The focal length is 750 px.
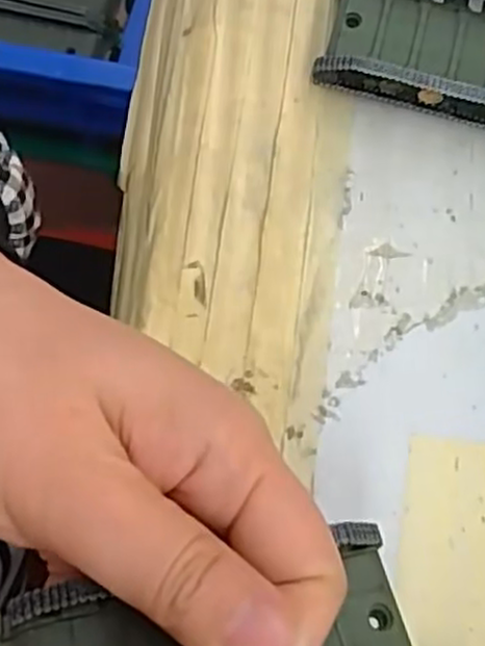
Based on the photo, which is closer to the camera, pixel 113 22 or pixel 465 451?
pixel 465 451

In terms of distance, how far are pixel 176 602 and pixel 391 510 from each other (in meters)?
0.097

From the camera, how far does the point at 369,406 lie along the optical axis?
23.8cm

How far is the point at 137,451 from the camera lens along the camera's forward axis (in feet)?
0.533

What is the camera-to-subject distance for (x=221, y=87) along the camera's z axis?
24.7cm

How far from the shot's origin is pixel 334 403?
0.780 feet

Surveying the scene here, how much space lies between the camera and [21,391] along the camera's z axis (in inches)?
6.05

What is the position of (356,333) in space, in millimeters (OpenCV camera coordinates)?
(37, 3, 242)

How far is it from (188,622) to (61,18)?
38.3cm

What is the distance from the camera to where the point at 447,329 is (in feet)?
0.796

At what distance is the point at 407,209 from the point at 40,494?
0.505ft

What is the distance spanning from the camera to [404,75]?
9.24 inches

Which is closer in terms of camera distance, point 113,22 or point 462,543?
point 462,543

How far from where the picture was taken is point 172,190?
0.802 feet

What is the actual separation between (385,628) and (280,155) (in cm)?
14.1

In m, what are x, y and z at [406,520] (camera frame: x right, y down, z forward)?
(0.049, 0.058, 0.233)

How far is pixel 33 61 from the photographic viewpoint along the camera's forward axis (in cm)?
37.2

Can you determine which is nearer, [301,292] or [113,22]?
[301,292]

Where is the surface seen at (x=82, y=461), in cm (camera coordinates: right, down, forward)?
(-3.2, 2.7, 15.3)

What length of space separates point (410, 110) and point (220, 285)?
0.091 m

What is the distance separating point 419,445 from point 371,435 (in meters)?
0.015
